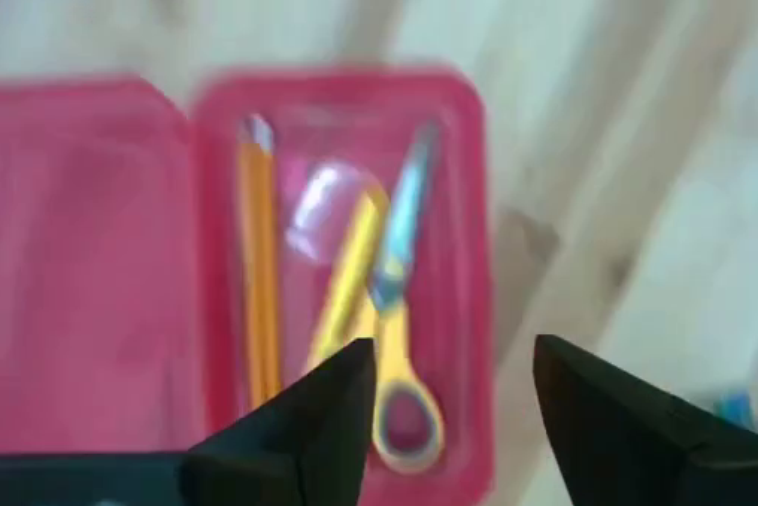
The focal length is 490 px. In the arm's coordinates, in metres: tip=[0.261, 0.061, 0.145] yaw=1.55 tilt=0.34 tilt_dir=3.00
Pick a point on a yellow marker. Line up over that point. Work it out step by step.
Yellow marker: pixel (348, 276)
Where the gripper would land: (415, 307)
Offset right in the image ≈ -0.035 m
Offset up in the image ≈ 0.016 m
Image right, in the arm's axes = (cos(yaw), sin(yaw)) = (cos(1.55), sin(1.55)) = (0.021, 1.000)
Image up, in the arm's axes = (-sin(yaw), cos(yaw)) = (-1.000, 0.021)
Move = offset right * image right + offset up * image up = -0.035 * (0.021, 1.000) + 0.016 * (-1.000, 0.021) = (-0.017, -0.035) m
Target = tip + move = (0.261, 0.061) + (-0.017, -0.035) = (0.244, 0.026) m
Distance to move = sqrt((-0.017)^2 + (-0.035)^2) = 0.039 m
Lined up before moving (within 0.02 m)? 0.039 >= 0.02, so no
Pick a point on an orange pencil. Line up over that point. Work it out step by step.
Orange pencil: pixel (257, 255)
Where the gripper would land: (415, 307)
Offset right in the image ≈ -0.085 m
Offset up in the image ≈ 0.027 m
Image right, in the arm's axes = (cos(yaw), sin(yaw)) = (cos(1.55), sin(1.55)) = (0.021, 1.000)
Image up, in the arm's axes = (-sin(yaw), cos(yaw)) = (-1.000, 0.021)
Move = offset right * image right + offset up * image up = -0.085 * (0.021, 1.000) + 0.027 * (-1.000, 0.021) = (-0.029, -0.084) m
Target = tip + move = (0.261, 0.061) + (-0.029, -0.084) = (0.232, -0.023) m
Distance to move = sqrt((-0.029)^2 + (-0.084)^2) = 0.089 m
Lined up before moving (within 0.02 m)? 0.089 >= 0.02, so no
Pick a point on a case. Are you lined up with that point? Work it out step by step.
Case: pixel (106, 224)
Where the gripper would land: (415, 307)
Offset right in the image ≈ -0.164 m
Offset up in the image ≈ 0.045 m
Image right, in the arm's axes = (cos(yaw), sin(yaw)) = (cos(1.55), sin(1.55)) = (0.021, 1.000)
Image up, in the arm's axes = (-sin(yaw), cos(yaw)) = (-1.000, 0.021)
Move = offset right * image right + offset up * image up = -0.164 * (0.021, 1.000) + 0.045 * (-1.000, 0.021) = (-0.048, -0.163) m
Target = tip + move = (0.261, 0.061) + (-0.048, -0.163) = (0.213, -0.102) m
Distance to move = sqrt((-0.048)^2 + (-0.163)^2) = 0.170 m
Lined up (within 0.02 m)? 0.170 >= 0.02, so no
